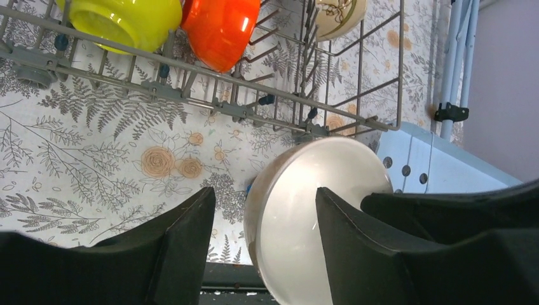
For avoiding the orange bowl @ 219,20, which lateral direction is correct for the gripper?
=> right
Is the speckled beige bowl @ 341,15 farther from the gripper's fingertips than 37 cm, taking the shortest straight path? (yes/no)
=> no
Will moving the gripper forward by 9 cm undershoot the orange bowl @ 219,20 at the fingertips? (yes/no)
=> yes
